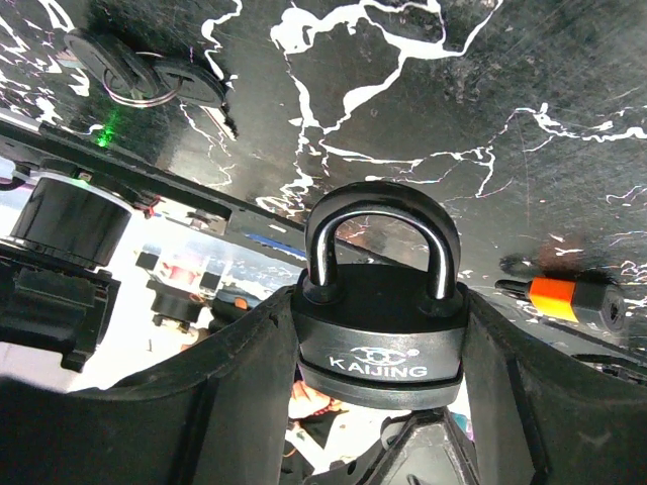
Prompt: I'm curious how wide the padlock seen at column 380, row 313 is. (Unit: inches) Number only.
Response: 2.2

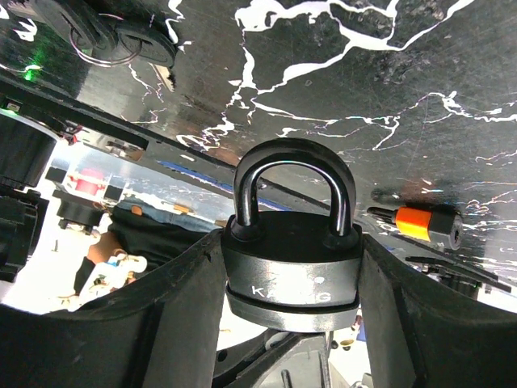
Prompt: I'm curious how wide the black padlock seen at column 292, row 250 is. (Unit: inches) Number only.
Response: 2.1

